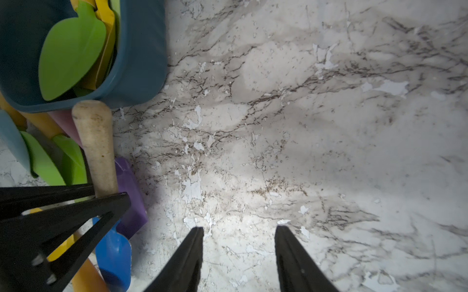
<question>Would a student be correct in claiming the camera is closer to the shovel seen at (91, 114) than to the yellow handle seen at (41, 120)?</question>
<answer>yes</answer>
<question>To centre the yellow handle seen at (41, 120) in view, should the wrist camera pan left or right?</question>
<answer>left</answer>
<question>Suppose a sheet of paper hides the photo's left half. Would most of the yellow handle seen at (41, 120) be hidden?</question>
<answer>yes</answer>
